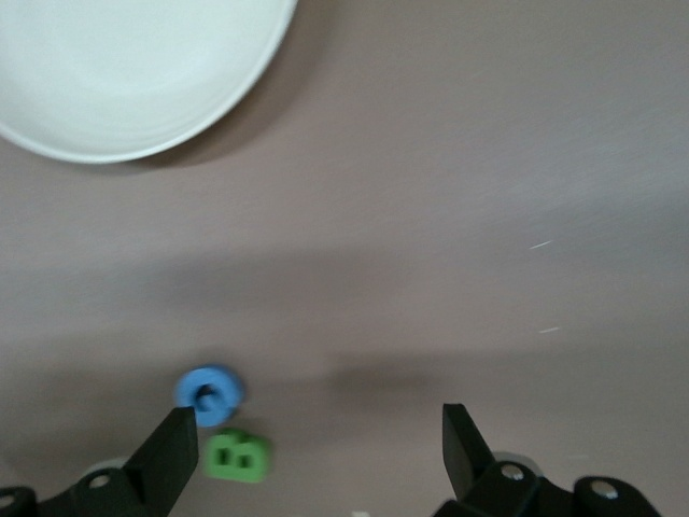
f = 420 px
- So how far away from us is the spot at (313,394) in this picture? Report lengths in inches.
- 8.8 inches.
- Camera-to-spot at (131,493) range? Report lengths in inches.
- 3.9 inches.
- Camera-to-spot at (439,172) range? Report lengths in inches.
- 8.2 inches.
- Tell me the distance from the viewpoint to the spot at (247,172). Report lengths in inches.
- 8.7 inches.
